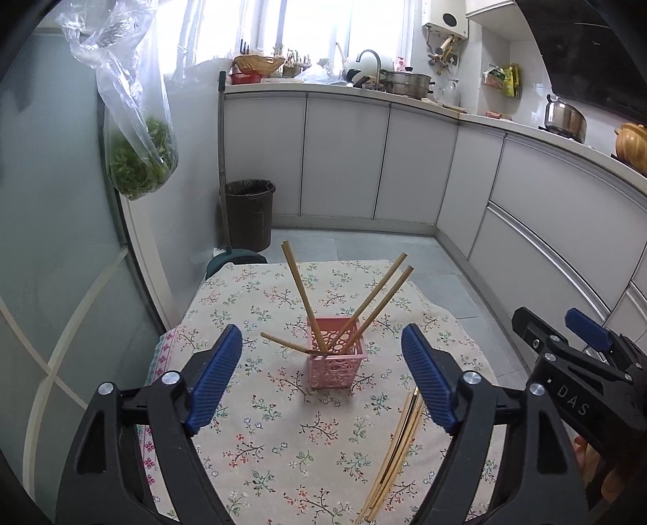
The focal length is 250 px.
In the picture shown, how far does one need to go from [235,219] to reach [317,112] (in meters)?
0.623

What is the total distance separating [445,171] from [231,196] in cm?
111.0

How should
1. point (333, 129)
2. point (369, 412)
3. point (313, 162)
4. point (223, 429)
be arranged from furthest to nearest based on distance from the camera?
point (313, 162) → point (333, 129) → point (369, 412) → point (223, 429)

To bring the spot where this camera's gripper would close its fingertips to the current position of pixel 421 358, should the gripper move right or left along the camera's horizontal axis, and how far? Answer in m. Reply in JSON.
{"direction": "right", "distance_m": 0.040}

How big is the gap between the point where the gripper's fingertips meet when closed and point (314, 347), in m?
0.214

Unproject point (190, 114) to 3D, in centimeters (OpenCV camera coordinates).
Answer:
(-46.1, -51.8, 65.9)

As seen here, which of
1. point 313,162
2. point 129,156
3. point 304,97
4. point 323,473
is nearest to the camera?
point 129,156

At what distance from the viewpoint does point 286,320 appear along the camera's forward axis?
1.543ft

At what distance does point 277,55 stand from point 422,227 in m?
1.537

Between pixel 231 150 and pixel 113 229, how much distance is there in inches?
37.30

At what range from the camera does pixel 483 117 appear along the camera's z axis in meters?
0.809

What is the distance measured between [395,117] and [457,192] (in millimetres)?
503

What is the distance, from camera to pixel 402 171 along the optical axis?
1.203 meters

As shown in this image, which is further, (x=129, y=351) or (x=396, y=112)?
(x=396, y=112)

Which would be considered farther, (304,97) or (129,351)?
(304,97)

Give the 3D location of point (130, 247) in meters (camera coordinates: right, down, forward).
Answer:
(-0.330, -0.028, 0.332)

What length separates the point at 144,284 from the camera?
376 mm

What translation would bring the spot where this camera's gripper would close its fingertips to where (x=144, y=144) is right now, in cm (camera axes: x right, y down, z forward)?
(-17.9, -15.5, 5.0)

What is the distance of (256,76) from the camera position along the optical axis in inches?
38.55

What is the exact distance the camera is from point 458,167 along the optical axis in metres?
1.109

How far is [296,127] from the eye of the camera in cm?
104.9

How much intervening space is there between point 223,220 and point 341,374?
73.1 cm

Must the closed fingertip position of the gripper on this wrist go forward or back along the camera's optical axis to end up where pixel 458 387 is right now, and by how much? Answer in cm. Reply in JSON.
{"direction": "back", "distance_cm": 6.2}

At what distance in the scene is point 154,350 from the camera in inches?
16.52

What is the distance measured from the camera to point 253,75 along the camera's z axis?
963mm

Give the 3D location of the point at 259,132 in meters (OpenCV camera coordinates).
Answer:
(-0.307, -0.629, 1.046)

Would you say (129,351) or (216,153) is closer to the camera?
(129,351)
